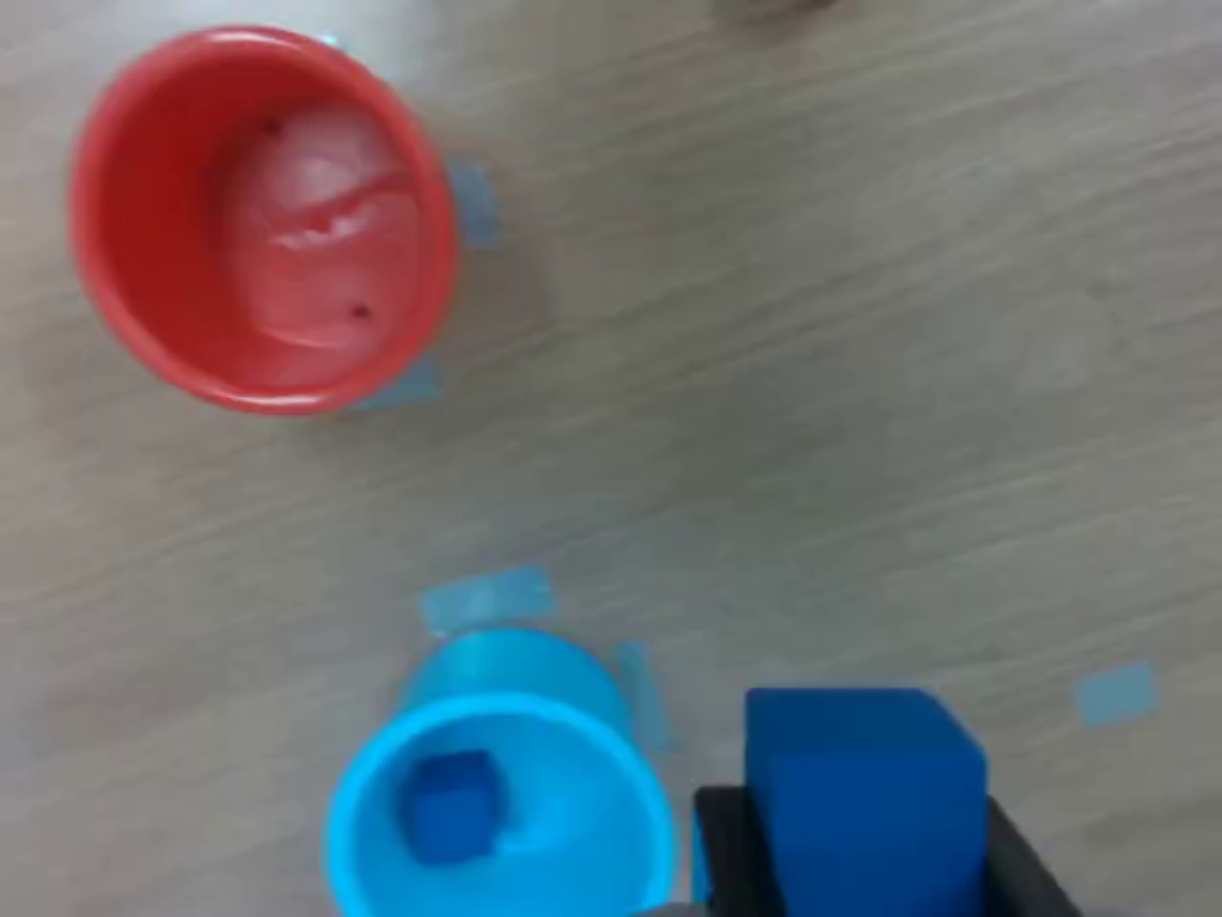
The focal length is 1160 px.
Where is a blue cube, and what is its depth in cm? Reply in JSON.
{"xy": [451, 797], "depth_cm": 38.4}
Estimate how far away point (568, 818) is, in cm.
40.9
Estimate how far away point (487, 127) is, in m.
0.361
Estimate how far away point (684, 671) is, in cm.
40.7
